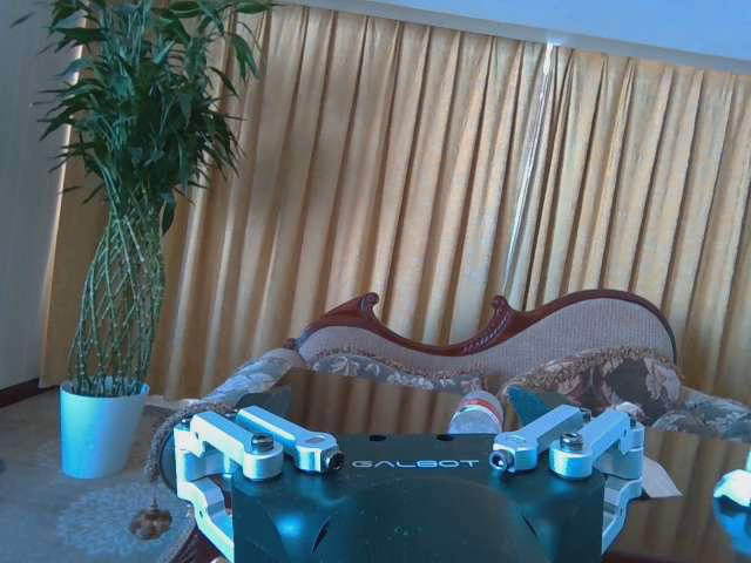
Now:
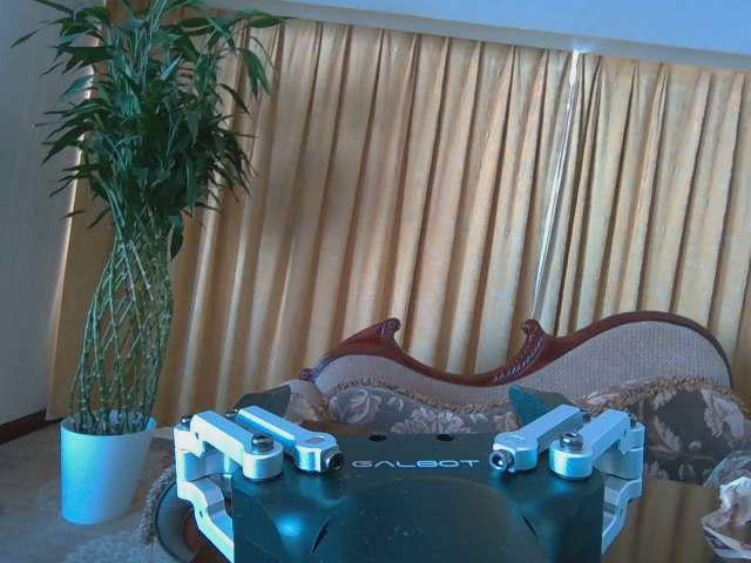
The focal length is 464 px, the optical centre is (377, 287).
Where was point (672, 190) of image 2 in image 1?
[635, 178]
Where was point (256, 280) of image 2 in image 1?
[243, 257]
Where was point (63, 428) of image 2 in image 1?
[63, 391]
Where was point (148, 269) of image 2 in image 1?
[141, 243]
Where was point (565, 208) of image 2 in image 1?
[535, 193]
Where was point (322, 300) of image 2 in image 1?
[305, 276]
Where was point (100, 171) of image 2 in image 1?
[95, 150]
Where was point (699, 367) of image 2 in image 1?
[647, 340]
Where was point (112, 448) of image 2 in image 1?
[109, 409]
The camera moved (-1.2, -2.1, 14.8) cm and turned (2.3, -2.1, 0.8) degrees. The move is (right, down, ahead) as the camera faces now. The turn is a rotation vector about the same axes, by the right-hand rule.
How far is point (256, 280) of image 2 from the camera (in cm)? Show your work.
In image 1: (243, 257)
Lens distortion: small
Corrected for the turn = (243, 257) rotated by (-2.3, 2.1, -0.8) degrees = (261, 278)
Disparity in x = 261 - 256 = 5 px, too small to triangulate
Estimated depth ≈ 247.3 cm
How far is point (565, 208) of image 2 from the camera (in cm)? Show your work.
In image 1: (535, 193)
Lens distortion: small
Corrected for the turn = (535, 193) rotated by (-2.3, 2.1, -0.8) degrees = (552, 209)
Disparity in x = 552 - 565 = -13 px
Pixels from centre = 552 - 377 = 175 px
Depth = (focal length × move right - pixels from centre × move ahead) / disparity = (464 × (-1.2) - 175 × 14.8) / (-13) = (-556.8 - 2590) / (-13) = -3146.8 / (-13) = 242.1 cm
